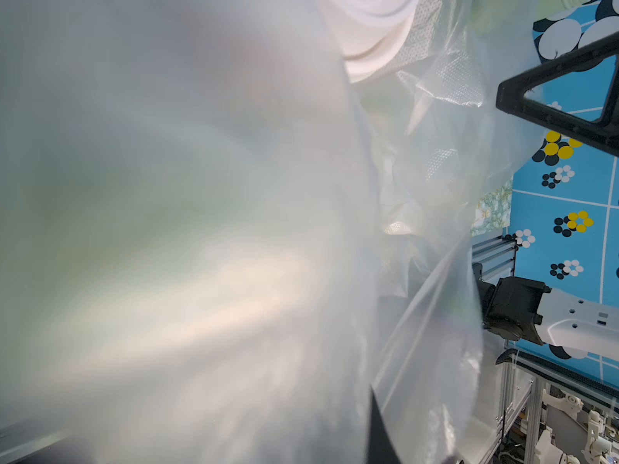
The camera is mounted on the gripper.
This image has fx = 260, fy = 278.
Work out how far the spot at (523, 105) is from the camera's viewpoint.
Options: 7.4 cm | 14.9 cm
-> 14.9 cm
Estimate the distance from the camera to the spot at (325, 409).
Options: 7.3 cm | 12.2 cm | 34.4 cm | 20.5 cm
-> 7.3 cm
Find out if the spot at (539, 255) is farther than 150 cm from the camera
Options: No | Yes
-> No
Which is nearest the camera out of the spot at (568, 321) and the spot at (573, 213)?
Options: the spot at (573, 213) | the spot at (568, 321)
-> the spot at (568, 321)
If you measured straight from the spot at (386, 418) to the spot at (539, 255) with a ruler, what would you get?
Options: 38.4 cm | 24.8 cm | 59.5 cm | 92.1 cm
-> 59.5 cm
Along the viewing direction, how far away is the spot at (498, 273)?
Options: 604.3 cm | 279.6 cm | 129.4 cm | 59.9 cm
-> 59.9 cm
